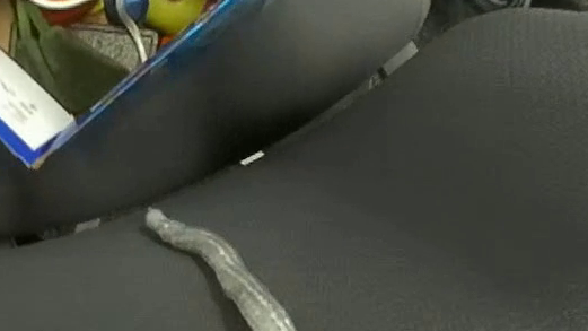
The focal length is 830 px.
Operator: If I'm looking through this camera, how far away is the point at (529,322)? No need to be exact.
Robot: 270 mm.
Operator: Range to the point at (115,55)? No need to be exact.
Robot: 682 mm.
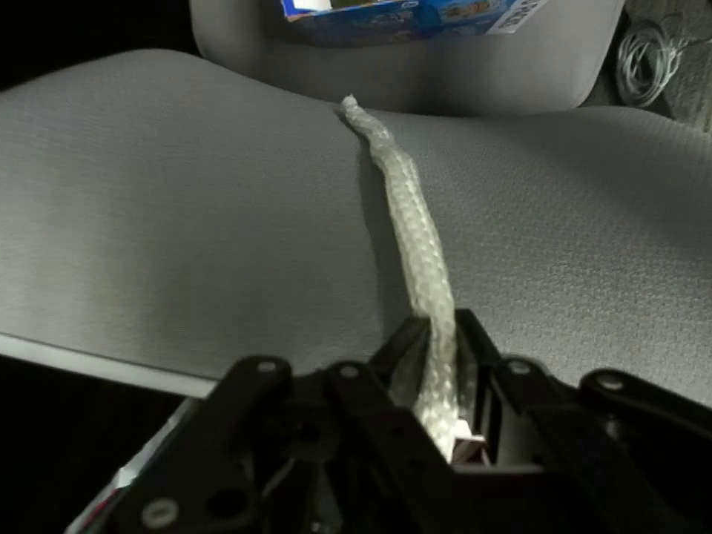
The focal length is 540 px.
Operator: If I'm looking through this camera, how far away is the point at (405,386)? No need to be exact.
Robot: 121 mm.
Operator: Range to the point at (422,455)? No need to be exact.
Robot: 90 mm.
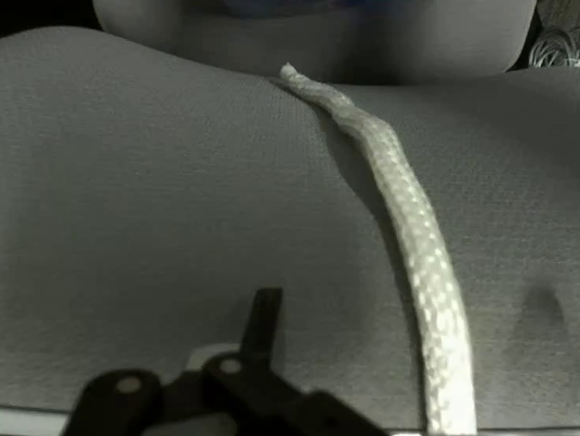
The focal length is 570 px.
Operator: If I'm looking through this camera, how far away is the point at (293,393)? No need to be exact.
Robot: 102 mm.
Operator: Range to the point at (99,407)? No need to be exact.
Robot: 102 mm.
